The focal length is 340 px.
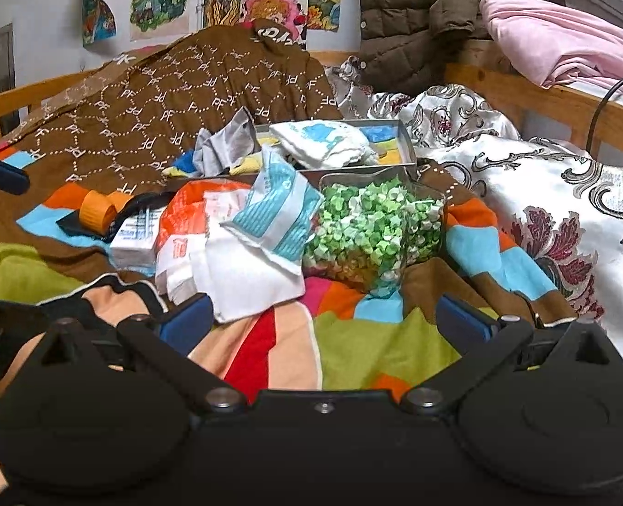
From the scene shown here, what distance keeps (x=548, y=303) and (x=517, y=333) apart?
19.5 cm

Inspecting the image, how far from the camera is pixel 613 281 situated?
192 mm

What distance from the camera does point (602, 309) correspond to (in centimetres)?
19.6

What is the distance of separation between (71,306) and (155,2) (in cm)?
122.4

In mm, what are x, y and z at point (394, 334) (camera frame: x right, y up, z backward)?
(61, -61, -247)

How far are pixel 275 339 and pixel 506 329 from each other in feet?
0.627

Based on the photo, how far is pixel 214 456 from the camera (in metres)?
0.047

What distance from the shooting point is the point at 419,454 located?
0.047 m

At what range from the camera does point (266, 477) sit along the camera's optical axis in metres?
0.044

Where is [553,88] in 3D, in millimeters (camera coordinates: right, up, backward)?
(358, 244, -375)

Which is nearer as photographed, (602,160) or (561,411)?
(561,411)

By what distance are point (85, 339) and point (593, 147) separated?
501mm

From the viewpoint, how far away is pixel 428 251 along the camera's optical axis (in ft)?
0.953

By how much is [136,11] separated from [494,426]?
1461 millimetres

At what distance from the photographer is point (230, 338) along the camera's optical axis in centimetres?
24.9

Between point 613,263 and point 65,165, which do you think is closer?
point 613,263

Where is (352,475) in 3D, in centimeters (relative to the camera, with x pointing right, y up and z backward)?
(0.6, -3.4, -4.4)

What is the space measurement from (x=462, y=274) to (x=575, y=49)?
1.604ft

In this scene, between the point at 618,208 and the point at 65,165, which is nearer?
the point at 618,208

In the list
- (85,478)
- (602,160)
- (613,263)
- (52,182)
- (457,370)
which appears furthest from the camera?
(52,182)

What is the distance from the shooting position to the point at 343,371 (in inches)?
8.78

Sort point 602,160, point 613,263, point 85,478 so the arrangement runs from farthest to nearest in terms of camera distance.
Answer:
point 602,160 → point 613,263 → point 85,478

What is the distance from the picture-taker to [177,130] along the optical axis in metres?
0.636
